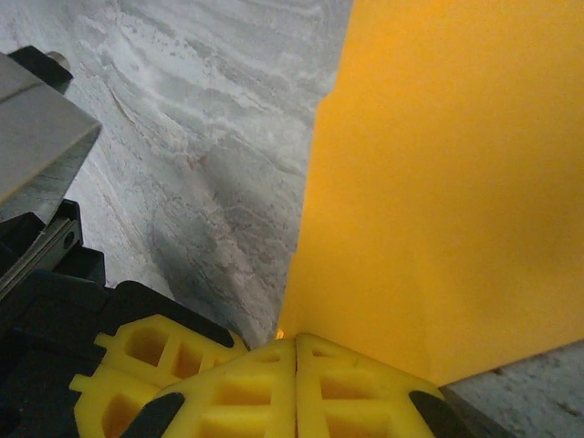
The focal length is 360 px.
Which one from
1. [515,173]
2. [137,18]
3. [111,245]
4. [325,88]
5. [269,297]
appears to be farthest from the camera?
[111,245]

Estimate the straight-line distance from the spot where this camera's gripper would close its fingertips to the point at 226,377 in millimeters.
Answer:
27

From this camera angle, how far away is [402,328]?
0.070 m

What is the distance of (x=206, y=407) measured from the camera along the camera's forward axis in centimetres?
6.0

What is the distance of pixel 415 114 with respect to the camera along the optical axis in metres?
0.060

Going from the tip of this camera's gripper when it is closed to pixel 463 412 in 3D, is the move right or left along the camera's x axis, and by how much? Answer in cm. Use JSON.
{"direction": "right", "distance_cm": 3.1}

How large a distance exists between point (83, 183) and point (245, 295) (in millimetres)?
154

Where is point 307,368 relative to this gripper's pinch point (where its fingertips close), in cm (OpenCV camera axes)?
(0.2, -0.5, -2.1)

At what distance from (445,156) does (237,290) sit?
0.254 ft

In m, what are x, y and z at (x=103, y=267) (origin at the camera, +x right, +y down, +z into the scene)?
(-0.074, 0.019, 0.137)

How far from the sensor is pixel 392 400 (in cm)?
6.1

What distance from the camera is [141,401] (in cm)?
8.3

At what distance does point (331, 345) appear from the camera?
0.083 meters

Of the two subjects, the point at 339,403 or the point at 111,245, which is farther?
the point at 111,245

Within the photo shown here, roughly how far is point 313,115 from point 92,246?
0.203 metres

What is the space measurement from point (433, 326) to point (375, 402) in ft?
0.057

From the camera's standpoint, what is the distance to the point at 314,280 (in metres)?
0.085

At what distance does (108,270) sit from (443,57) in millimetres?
213

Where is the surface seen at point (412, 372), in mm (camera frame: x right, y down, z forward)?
(24, 30, 70)

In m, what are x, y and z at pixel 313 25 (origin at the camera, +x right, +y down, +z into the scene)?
(0.004, -0.040, 0.072)

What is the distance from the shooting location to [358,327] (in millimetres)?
78

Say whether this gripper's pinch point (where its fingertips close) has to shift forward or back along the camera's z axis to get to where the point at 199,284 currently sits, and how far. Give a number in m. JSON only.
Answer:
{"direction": "forward", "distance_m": 0.038}

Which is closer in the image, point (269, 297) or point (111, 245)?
point (269, 297)

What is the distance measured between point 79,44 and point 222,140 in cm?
12.0

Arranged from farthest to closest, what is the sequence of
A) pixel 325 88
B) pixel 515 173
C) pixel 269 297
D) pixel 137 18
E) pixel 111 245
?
pixel 111 245, pixel 137 18, pixel 269 297, pixel 325 88, pixel 515 173

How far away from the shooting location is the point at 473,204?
0.057 m

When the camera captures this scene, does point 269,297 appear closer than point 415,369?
No
